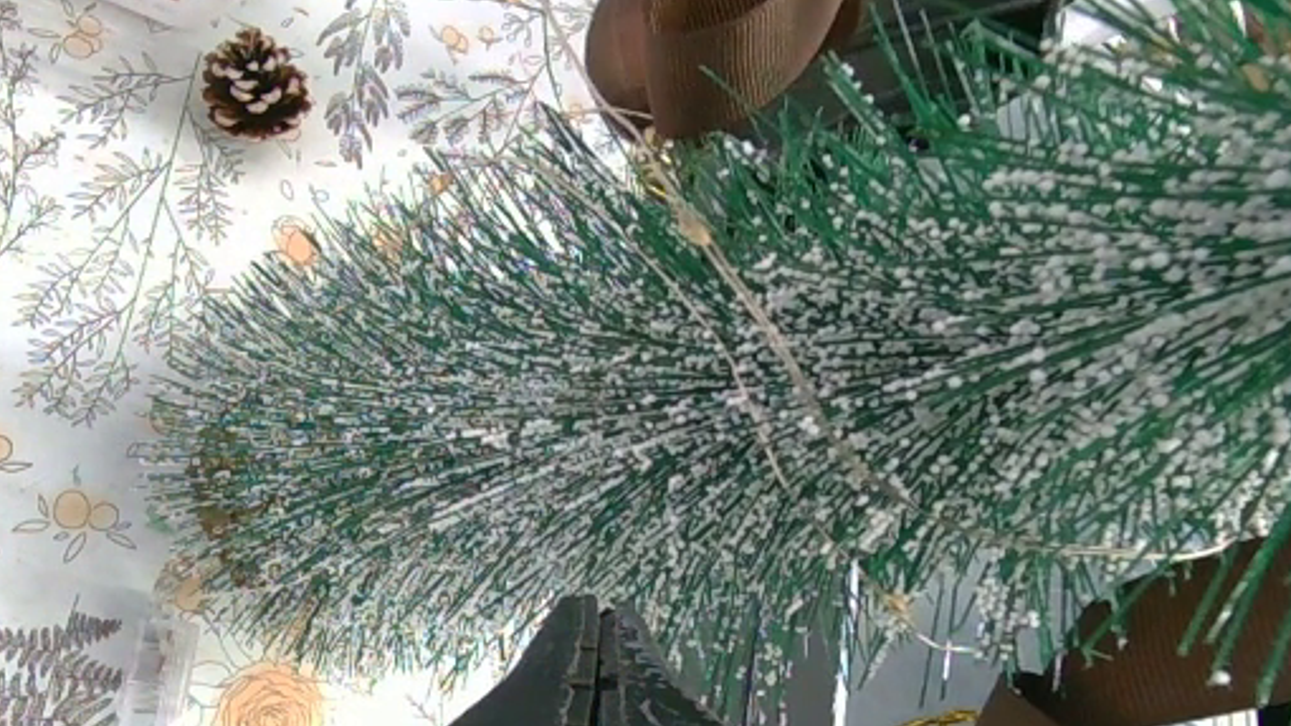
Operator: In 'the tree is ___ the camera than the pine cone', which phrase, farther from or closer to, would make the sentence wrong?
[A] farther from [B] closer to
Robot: [A]
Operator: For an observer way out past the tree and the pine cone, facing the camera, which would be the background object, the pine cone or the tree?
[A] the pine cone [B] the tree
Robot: [B]
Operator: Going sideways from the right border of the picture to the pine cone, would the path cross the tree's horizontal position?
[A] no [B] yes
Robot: [B]
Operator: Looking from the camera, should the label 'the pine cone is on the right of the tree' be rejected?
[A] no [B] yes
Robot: [B]
